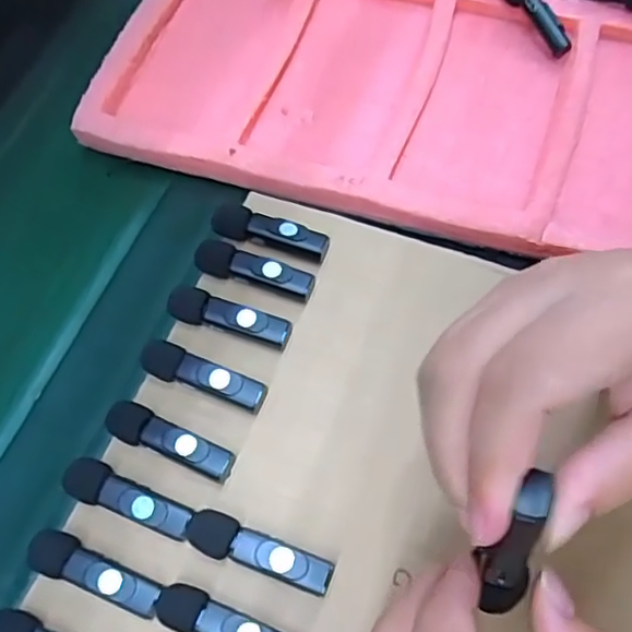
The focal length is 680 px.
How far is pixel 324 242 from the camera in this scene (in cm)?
37.2

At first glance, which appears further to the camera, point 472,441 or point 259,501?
point 259,501

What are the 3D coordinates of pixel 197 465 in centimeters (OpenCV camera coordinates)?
(-5.6, 7.1, 32.1)

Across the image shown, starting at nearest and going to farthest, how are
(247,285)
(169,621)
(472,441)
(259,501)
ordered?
(472,441), (169,621), (259,501), (247,285)

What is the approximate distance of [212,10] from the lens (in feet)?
1.625

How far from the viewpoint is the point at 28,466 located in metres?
0.365

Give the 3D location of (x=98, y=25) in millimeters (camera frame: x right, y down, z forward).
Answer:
(-209, -279, 660)

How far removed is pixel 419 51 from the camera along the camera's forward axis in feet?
1.488

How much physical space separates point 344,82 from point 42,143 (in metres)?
0.394

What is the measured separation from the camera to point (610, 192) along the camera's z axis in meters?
0.393

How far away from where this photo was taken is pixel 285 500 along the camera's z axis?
0.323 metres

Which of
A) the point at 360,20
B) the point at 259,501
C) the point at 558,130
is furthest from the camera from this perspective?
the point at 360,20

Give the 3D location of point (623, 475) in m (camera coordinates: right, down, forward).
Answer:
(0.083, 0.043, 0.179)

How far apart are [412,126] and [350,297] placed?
12.8 cm

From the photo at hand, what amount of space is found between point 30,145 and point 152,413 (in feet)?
1.572

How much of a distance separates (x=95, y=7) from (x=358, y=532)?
0.566 m

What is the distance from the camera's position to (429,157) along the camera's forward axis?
412 millimetres

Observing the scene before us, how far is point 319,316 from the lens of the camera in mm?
361

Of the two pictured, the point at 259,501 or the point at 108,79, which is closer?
the point at 259,501

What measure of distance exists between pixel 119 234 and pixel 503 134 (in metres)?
0.249

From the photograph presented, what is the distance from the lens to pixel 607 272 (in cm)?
18.1

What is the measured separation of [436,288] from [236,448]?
0.441 feet

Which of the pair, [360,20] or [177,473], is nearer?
[177,473]
